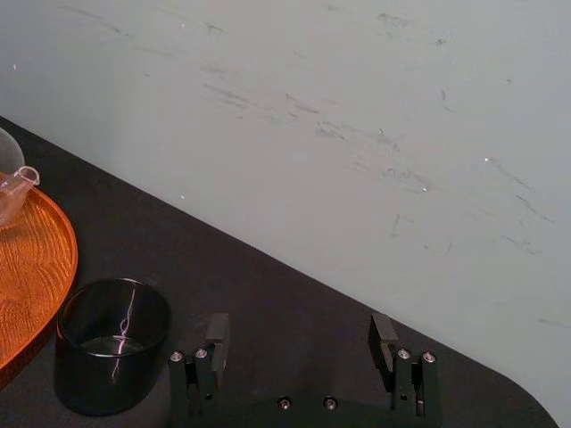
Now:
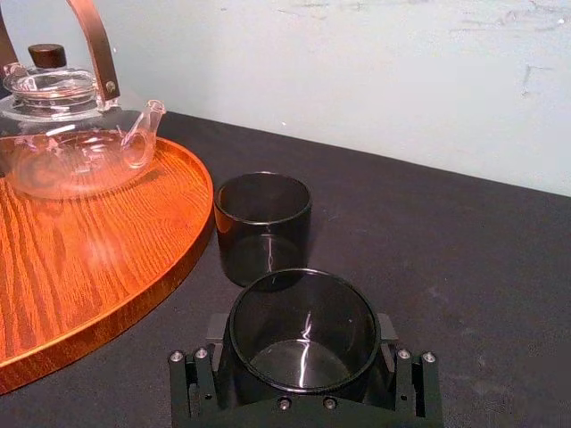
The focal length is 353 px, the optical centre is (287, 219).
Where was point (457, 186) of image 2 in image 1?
[327, 302]
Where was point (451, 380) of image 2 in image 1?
out of view
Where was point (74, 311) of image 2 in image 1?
out of view
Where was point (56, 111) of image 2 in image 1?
out of view
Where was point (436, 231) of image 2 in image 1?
[295, 354]
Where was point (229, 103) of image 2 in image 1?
[131, 162]
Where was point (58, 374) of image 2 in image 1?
out of view
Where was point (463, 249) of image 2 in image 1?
[314, 378]
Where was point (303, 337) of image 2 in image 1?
out of view
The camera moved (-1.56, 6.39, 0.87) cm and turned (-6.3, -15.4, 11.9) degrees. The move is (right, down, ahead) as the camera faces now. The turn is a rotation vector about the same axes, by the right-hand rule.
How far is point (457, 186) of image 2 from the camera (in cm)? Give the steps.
In image 1: (327, 302)
Lens distortion: small
Corrected for the turn = (327, 302) rotated by (6.3, 15.4, -11.9) degrees = (440, 246)
Disparity in y = 246 − 186 = 60 px
Pixels from centre = 246 − 219 = 27 px
Depth = (focal length × move down − pixels from centre × move ahead) / disparity = (353 × 6.39 − 27 × 0.87) / 60 = (2255.67 − 23.49) / 60 = 2232.18 / 60 = 37.2 cm
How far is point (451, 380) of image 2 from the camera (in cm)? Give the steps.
In image 1: out of view, so can't triangulate
Depth by eye ≈ 19.1 cm
